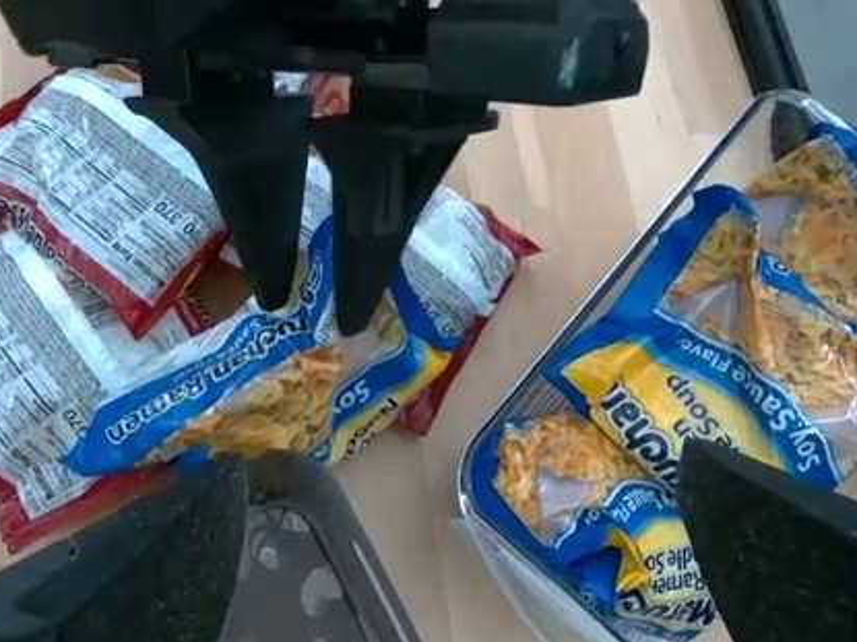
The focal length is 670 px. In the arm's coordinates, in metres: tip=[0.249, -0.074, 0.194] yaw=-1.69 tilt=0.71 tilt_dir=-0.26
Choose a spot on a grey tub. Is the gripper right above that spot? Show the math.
Grey tub: pixel (337, 599)
Where the gripper would land: (364, 562)
Offset right in the picture ≈ -0.011 m
Offset up in the picture ≈ -0.016 m
Picture right, in the arm's axes = (cos(yaw), sin(yaw)) = (cos(-1.69), sin(-1.69)) = (-0.119, -0.993)
Picture up, in the arm's axes = (-sin(yaw), cos(yaw)) = (0.993, -0.119)
Move = offset right * picture right + offset up * picture up = -0.011 * (-0.119, -0.993) + (-0.016) * (0.993, -0.119) = (-0.015, 0.013) m
Target = tip + move = (0.249, -0.074) + (-0.015, 0.013) = (0.234, -0.061) m
Length of the move = sqrt((-0.015)^2 + 0.013^2) = 0.01985 m
Lined up (within 0.02 m)? 0.01985 < 0.02, so yes
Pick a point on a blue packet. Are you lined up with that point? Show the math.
Blue packet: pixel (234, 403)
Where the gripper would land: (364, 562)
Offset right in the picture ≈ -0.053 m
Offset up in the picture ≈ 0.049 m
Picture right, in the arm's axes = (cos(yaw), sin(yaw)) = (cos(-1.69), sin(-1.69)) = (-0.119, -0.993)
Picture up, in the arm's axes = (-sin(yaw), cos(yaw)) = (0.993, -0.119)
Move = offset right * picture right + offset up * picture up = -0.053 * (-0.119, -0.993) + 0.049 * (0.993, -0.119) = (0.055, 0.047) m
Target = tip + move = (0.249, -0.074) + (0.055, 0.047) = (0.304, -0.027) m
Length of the move = sqrt(0.055^2 + 0.047^2) = 0.072 m
Lined up (within 0.02 m)? 0.072 >= 0.02, so no
